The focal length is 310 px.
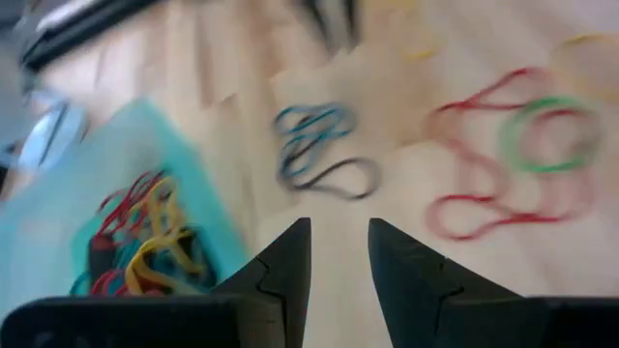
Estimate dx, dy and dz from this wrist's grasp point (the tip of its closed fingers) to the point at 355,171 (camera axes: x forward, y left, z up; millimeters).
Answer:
(143, -25, 23)

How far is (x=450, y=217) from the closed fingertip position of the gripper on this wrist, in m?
0.134

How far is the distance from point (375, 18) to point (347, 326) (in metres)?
0.287

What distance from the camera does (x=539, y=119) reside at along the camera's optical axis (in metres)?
0.221

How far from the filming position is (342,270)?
0.732ft

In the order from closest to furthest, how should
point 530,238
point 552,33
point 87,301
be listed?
point 87,301 < point 530,238 < point 552,33

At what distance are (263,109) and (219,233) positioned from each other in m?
0.130

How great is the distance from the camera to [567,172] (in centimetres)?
20.1

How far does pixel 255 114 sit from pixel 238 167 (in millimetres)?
60

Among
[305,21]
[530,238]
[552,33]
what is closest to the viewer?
[530,238]

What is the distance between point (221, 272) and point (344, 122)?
163 millimetres

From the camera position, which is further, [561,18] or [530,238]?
[561,18]

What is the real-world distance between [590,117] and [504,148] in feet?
0.187

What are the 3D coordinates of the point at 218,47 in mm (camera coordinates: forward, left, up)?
(390, 118, 162)

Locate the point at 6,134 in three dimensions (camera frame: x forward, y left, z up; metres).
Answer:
(0.367, 0.362, 0.050)

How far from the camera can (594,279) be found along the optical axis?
17.4 centimetres

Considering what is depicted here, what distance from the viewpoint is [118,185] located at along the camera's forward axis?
0.339 metres

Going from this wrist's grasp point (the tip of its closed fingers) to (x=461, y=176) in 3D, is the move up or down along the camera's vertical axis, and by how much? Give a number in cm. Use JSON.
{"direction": "up", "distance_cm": 1.9}

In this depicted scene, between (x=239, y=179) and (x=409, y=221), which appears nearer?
(x=409, y=221)

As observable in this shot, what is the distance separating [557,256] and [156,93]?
1.411 feet

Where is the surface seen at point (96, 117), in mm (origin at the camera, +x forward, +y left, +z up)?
(419, 292, 80)

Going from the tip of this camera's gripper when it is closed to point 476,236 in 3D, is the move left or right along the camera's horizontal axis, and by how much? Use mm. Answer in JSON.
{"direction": "right", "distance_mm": 97}

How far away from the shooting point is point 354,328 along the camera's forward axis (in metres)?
0.204

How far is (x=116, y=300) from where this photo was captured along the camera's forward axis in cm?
3.5

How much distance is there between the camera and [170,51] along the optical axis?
424 mm

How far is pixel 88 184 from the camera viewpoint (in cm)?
35.9
